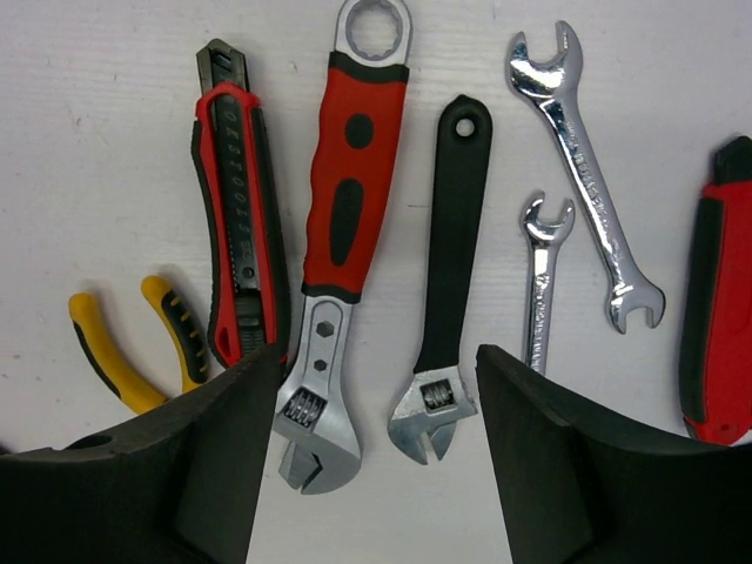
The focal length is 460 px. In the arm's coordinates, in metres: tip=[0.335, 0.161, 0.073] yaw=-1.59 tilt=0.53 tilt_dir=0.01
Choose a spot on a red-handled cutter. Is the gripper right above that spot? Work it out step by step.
Red-handled cutter: at (249, 317)
Where the gripper would land: (379, 280)
Error right in the image ~ -0.062 m
Error up in the image ~ -0.013 m
Image right, in the arm's axes = (cos(yaw), sin(yaw)) = (cos(-1.59), sin(-1.59)) = (-0.019, -1.000)
Image up, in the arm's axes = (-sin(yaw), cos(yaw)) = (1.000, -0.019)
Move = error right * image right + error up * image up = -0.062 * (-0.019, -1.000) + (-0.013) * (1.000, -0.019) = (-0.012, 0.062) m
Target = tip + move = (0.335, 0.161) + (-0.012, 0.062) = (0.323, 0.223) m
Length of the move = sqrt((-0.012)**2 + 0.062**2) = 0.063 m
Lined up (within 0.02 m)? 0.063 >= 0.02, so no
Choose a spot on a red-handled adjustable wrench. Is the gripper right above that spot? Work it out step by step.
Red-handled adjustable wrench: at (364, 96)
Where the gripper would land: (379, 280)
Error right in the image ~ -0.006 m
Error up in the image ~ 0.084 m
Image right, in the arm's axes = (cos(yaw), sin(yaw)) = (cos(-1.59), sin(-1.59)) = (-0.019, -1.000)
Image up, in the arm's axes = (-sin(yaw), cos(yaw)) = (1.000, -0.019)
Move = error right * image right + error up * image up = -0.006 * (-0.019, -1.000) + 0.084 * (1.000, -0.019) = (0.084, 0.004) m
Target = tip + move = (0.335, 0.161) + (0.084, 0.004) = (0.419, 0.165) m
Length of the move = sqrt(0.084**2 + 0.004**2) = 0.084 m
Lined up (within 0.02 m)? 0.084 >= 0.02, so no
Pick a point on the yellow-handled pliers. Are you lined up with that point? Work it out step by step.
Yellow-handled pliers: at (134, 390)
Where the gripper would land: (379, 280)
Error right in the image ~ -0.128 m
Error up in the image ~ -0.056 m
Image right, in the arm's axes = (cos(yaw), sin(yaw)) = (cos(-1.59), sin(-1.59)) = (-0.019, -1.000)
Image up, in the arm's axes = (-sin(yaw), cos(yaw)) = (1.000, -0.019)
Move = error right * image right + error up * image up = -0.128 * (-0.019, -1.000) + (-0.056) * (1.000, -0.019) = (-0.054, 0.129) m
Target = tip + move = (0.335, 0.161) + (-0.054, 0.129) = (0.281, 0.290) m
Length of the move = sqrt((-0.054)**2 + 0.129**2) = 0.140 m
Lined up (within 0.02 m)? 0.140 >= 0.02, so no
